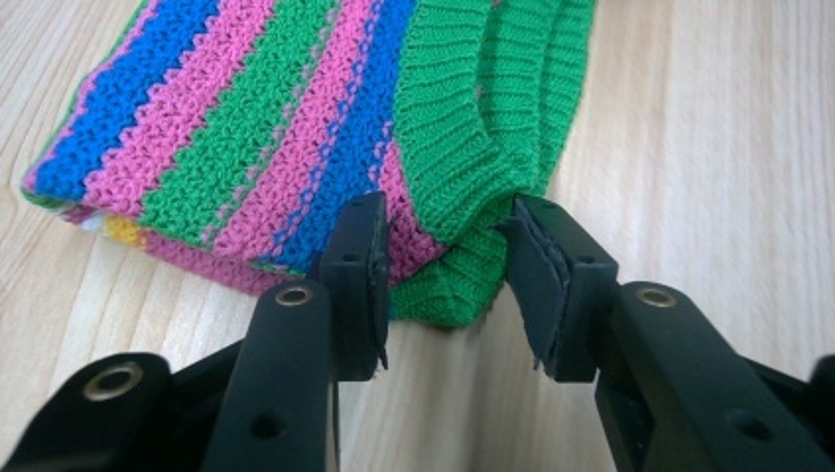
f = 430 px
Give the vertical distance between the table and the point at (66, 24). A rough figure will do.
It's 0 cm up.
